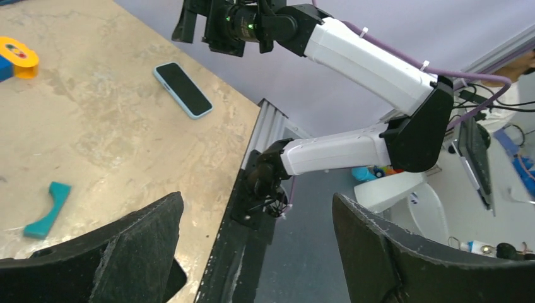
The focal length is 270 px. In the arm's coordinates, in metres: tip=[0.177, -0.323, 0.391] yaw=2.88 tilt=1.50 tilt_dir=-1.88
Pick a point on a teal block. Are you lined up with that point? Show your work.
Teal block: pixel (36, 230)
Where the gripper would land if lowered straight down: (117, 295)
Offset right in the image: about -0.124 m
Offset up in the image: about 0.062 m
Image right, in the arm's axes = (cos(yaw), sin(yaw)) = (cos(2.88), sin(2.88)) = (-0.966, 0.259)
Image up, in the arm's axes = (-sin(yaw), cos(yaw)) = (-0.259, -0.966)
Move = offset right * image right + offset up * image up = -0.124 * (-0.966, 0.259) + 0.062 * (-0.259, -0.966) = (0.104, -0.092) m
New position = tip + move = (0.177, -0.323) + (0.104, -0.092) = (0.281, -0.415) m
Length of the move = sqrt(0.104^2 + (-0.092)^2) = 0.139 m
Lined up (within 0.02 m)? 0.139 >= 0.02, so no
